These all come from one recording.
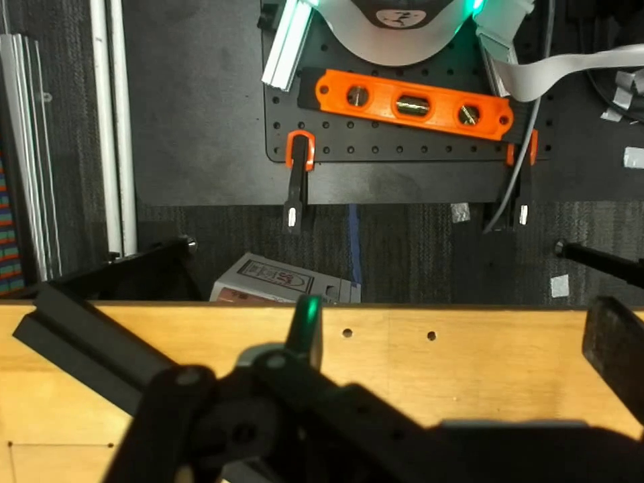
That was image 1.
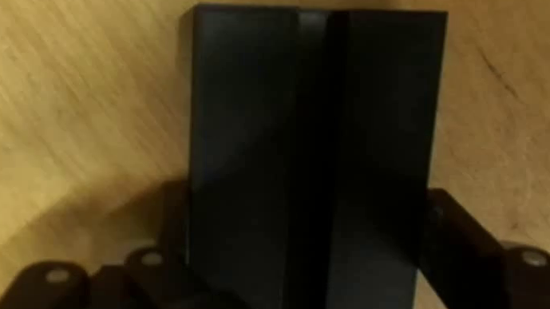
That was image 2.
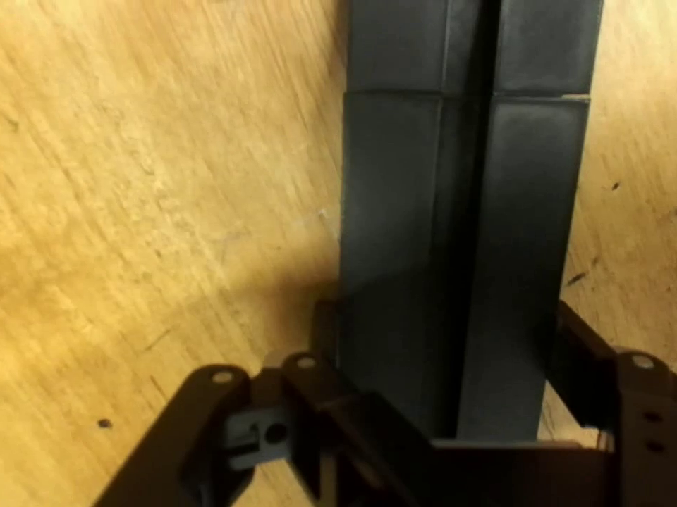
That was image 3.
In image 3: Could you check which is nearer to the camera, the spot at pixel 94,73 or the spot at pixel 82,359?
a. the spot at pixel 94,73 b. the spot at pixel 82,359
a
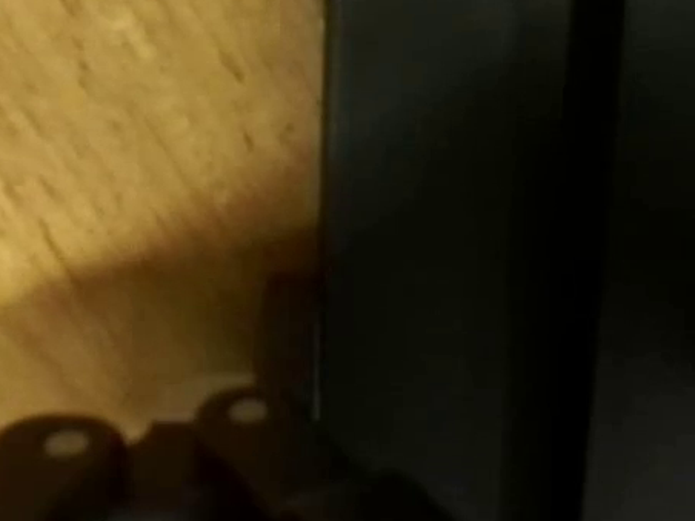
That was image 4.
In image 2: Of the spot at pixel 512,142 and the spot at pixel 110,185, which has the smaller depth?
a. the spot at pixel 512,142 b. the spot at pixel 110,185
b
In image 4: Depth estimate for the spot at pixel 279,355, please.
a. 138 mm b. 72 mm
a
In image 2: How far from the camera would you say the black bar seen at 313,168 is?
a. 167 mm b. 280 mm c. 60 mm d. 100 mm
a
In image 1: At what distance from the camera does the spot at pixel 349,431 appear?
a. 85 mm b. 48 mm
a
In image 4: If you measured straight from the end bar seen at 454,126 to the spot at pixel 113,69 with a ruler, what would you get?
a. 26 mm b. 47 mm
b
